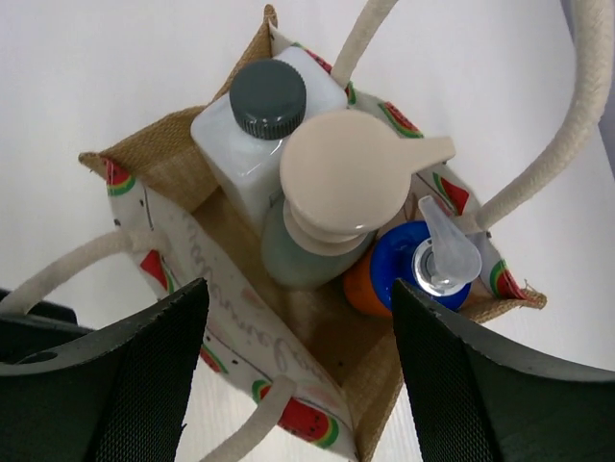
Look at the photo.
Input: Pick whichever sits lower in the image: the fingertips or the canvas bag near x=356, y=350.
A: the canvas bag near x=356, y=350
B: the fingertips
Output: A: the canvas bag near x=356, y=350
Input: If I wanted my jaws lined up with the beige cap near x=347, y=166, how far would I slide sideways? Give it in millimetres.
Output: 18 millimetres to the right
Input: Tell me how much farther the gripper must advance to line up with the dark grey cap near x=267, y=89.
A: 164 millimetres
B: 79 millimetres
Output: B: 79 millimetres
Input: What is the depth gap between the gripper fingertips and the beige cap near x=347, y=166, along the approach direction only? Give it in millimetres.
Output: 26 millimetres
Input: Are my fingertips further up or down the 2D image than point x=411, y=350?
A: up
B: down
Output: A: up
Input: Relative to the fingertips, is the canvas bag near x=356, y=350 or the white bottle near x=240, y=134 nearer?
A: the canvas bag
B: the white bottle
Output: B: the white bottle
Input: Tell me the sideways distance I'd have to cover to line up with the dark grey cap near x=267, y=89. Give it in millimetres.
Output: 14 millimetres to the left
